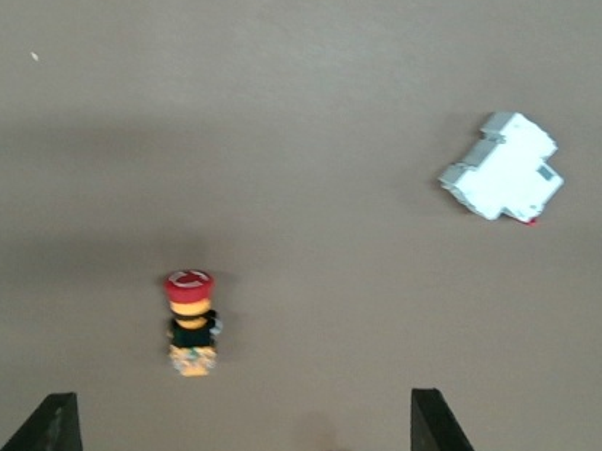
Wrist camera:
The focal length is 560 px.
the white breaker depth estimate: 0.428 m
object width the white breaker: 0.071 m
